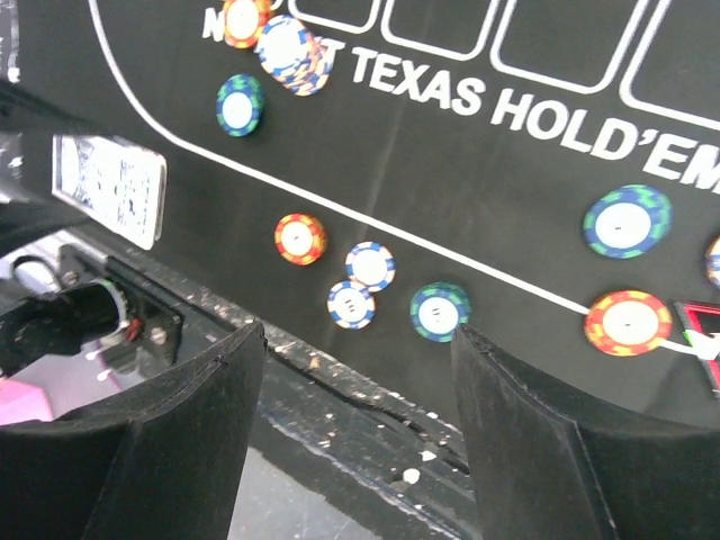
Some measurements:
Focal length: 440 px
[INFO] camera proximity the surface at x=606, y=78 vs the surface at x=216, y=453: The surface at x=216, y=453.
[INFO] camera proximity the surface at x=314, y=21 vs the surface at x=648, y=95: The surface at x=648, y=95.
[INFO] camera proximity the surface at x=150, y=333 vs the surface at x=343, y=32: The surface at x=343, y=32.
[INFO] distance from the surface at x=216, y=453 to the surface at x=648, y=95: 11.2 inches.
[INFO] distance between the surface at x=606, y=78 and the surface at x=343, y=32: 7.0 inches.
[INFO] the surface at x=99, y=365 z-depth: 22.0 inches.
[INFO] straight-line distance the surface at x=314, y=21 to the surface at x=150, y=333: 14.4 inches.
